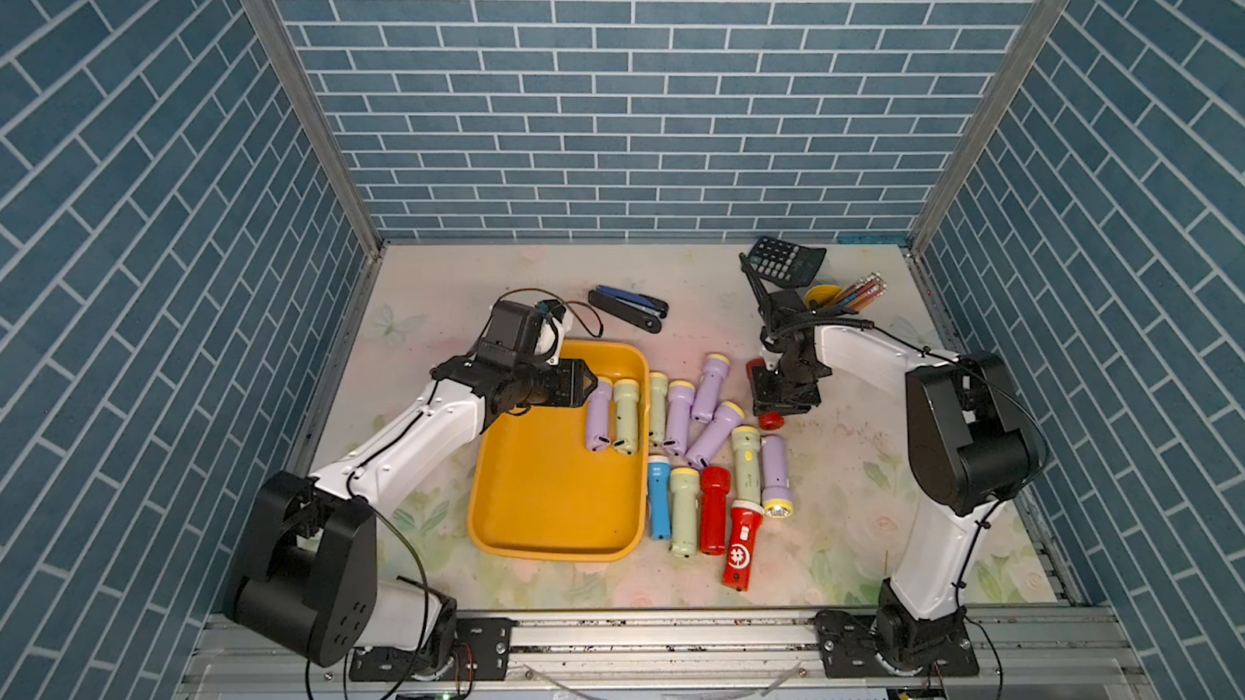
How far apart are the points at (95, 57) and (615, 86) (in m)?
0.68
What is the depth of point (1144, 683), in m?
0.73
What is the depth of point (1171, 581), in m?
0.70
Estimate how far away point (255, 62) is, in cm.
89.7
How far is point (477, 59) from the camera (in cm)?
96.6
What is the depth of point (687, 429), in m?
0.94
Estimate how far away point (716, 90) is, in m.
1.01
